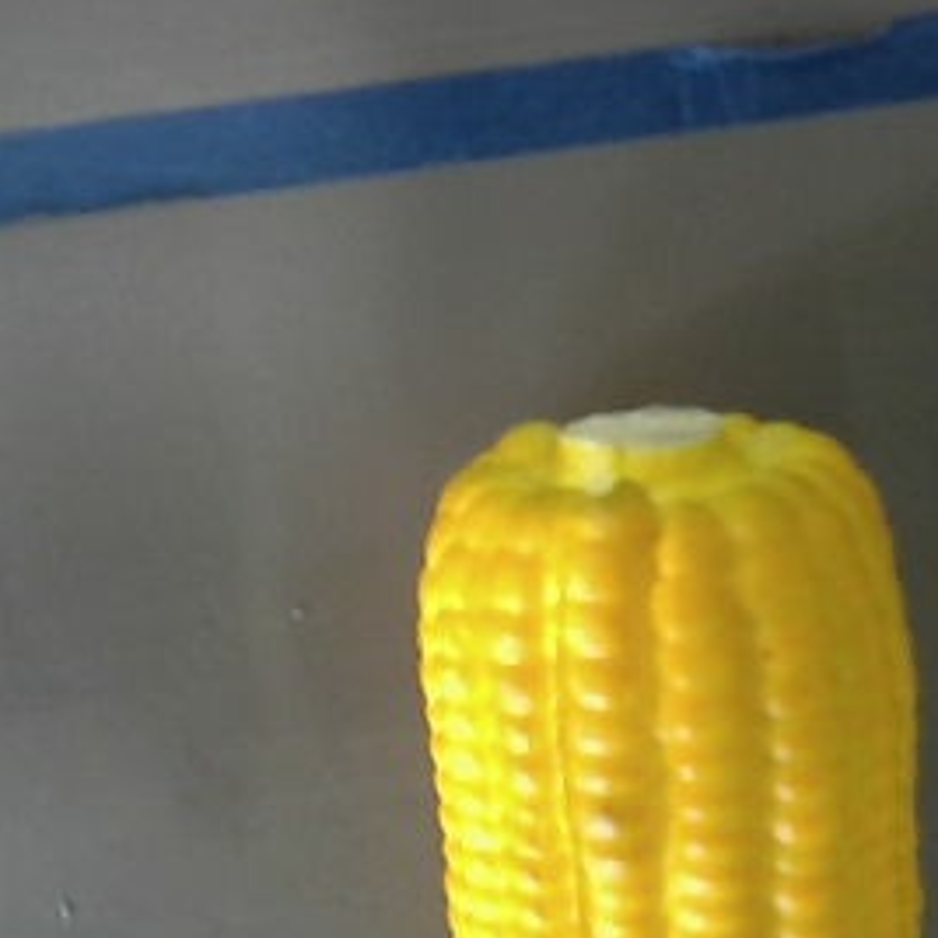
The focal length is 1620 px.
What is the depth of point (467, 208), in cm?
18.2
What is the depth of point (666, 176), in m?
0.184
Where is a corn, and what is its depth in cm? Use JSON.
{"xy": [666, 649], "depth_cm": 14.6}
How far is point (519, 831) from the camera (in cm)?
15.7
